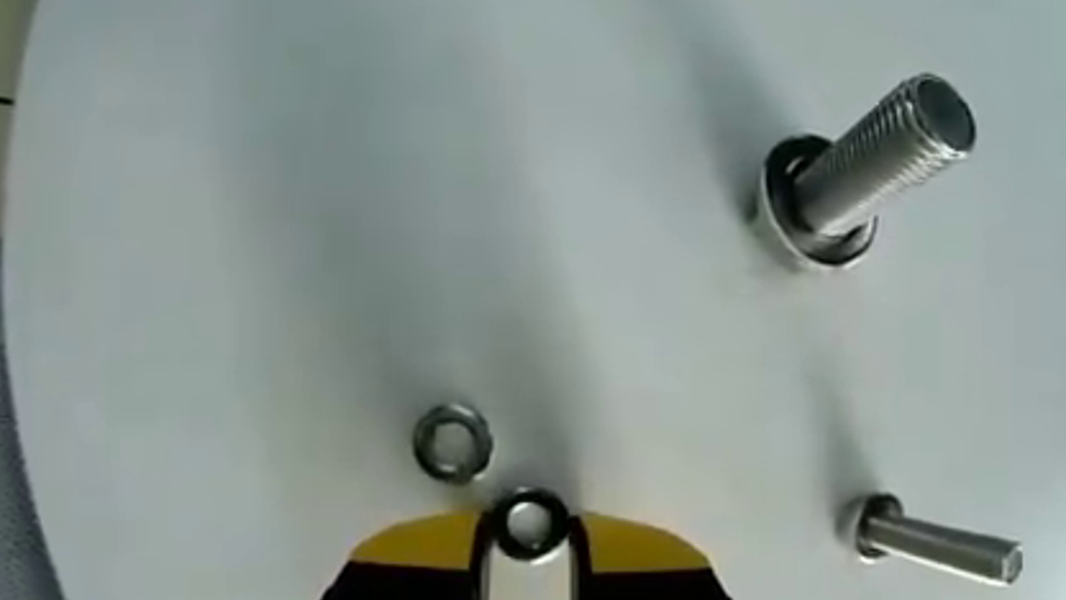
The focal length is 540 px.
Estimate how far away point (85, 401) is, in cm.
13.4
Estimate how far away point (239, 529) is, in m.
0.126
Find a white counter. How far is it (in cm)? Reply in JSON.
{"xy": [436, 37], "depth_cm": 15.6}
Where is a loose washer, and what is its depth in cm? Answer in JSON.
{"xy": [452, 444], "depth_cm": 13.0}
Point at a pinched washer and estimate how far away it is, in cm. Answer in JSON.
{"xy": [531, 526], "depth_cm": 12.5}
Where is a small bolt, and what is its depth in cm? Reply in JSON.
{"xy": [936, 542], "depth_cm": 8.8}
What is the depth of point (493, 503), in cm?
12.7
